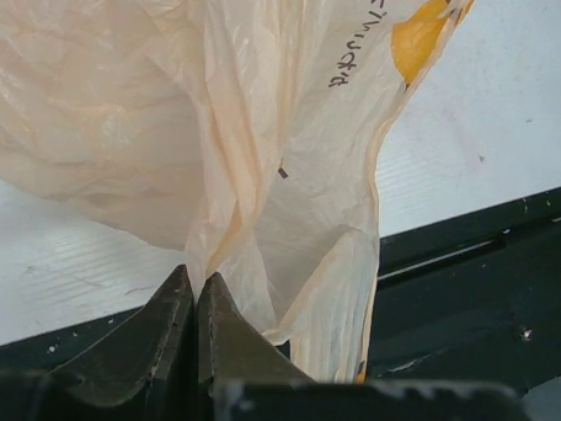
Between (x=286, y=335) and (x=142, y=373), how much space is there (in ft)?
0.51

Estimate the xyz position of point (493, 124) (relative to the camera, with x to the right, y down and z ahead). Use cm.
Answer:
(15.1, -6.1, 40.3)

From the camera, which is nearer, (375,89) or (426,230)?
(375,89)

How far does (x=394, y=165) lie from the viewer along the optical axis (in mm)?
369

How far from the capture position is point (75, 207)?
0.27 metres

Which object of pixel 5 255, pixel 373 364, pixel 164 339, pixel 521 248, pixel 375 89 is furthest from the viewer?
pixel 521 248

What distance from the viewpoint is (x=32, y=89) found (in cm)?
22.6

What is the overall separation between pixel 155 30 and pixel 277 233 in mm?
116

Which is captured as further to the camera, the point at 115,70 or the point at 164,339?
the point at 115,70

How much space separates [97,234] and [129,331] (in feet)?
0.68

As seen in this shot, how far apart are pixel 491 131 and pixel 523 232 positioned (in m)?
0.09

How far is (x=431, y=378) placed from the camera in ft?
1.34

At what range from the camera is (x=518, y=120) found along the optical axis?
41.2 centimetres

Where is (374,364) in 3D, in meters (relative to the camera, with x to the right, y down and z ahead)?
(0.065, 0.109, 0.384)

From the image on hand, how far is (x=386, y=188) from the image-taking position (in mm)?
369

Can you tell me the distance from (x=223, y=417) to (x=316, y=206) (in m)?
0.26

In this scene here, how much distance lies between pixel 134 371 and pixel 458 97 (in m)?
0.35

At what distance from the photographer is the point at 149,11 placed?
0.23 metres

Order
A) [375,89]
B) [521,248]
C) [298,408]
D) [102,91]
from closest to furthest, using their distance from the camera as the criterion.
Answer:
[298,408]
[102,91]
[375,89]
[521,248]

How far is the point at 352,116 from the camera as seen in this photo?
0.30 metres

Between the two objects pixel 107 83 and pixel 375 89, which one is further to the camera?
pixel 375 89

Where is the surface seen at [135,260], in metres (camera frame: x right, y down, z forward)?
(-0.083, 0.029, 0.298)

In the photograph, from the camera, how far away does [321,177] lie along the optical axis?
0.29 meters
